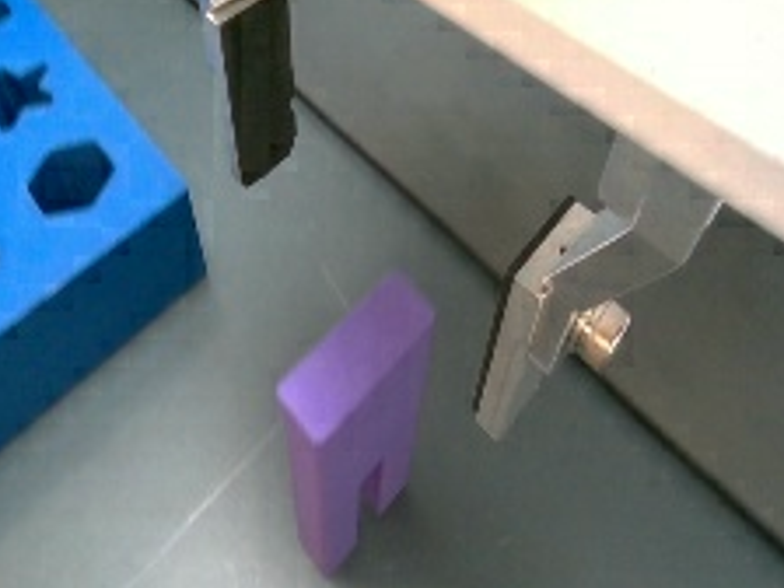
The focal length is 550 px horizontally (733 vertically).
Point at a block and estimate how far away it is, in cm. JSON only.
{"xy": [348, 411], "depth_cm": 16.5}
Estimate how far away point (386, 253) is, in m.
0.323
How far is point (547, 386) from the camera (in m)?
0.285
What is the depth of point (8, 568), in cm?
24.6
